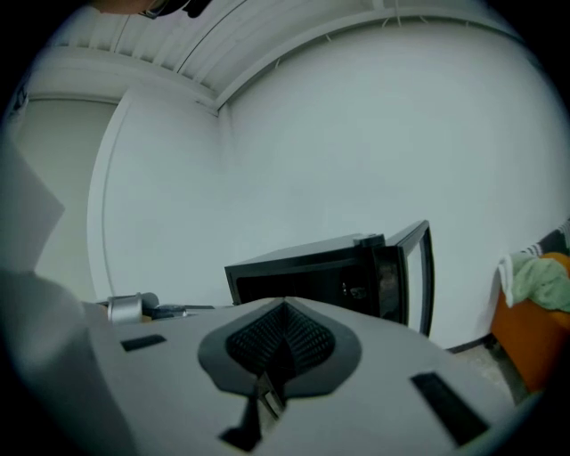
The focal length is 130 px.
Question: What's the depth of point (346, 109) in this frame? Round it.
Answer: approximately 66cm

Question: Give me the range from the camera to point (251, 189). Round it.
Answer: approximately 101cm

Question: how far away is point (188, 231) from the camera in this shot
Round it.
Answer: approximately 80cm

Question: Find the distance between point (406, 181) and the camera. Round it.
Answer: approximately 56cm

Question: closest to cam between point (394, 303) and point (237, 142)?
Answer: point (394, 303)

